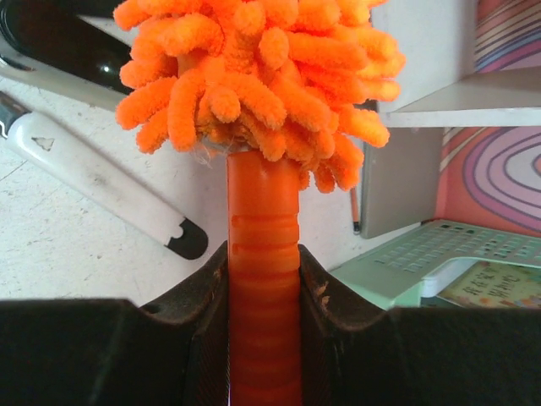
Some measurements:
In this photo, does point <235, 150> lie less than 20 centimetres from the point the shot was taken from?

Yes.

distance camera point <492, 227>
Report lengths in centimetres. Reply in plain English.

The range from the camera to point <492, 227> is 55.2 centimetres.

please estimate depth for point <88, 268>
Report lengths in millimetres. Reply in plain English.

Point <88, 268> is at a depth of 233 millimetres.

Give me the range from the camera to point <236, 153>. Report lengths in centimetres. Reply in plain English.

The range from the camera to point <236, 153> is 10.5 centimetres.

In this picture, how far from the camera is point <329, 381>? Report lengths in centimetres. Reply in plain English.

From the lens, point <329, 381> is about 6.4 centimetres away.

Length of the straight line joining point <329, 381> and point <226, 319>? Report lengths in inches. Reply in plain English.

Straight-line distance, point <329, 381> to point <226, 319>: 1.5 inches.

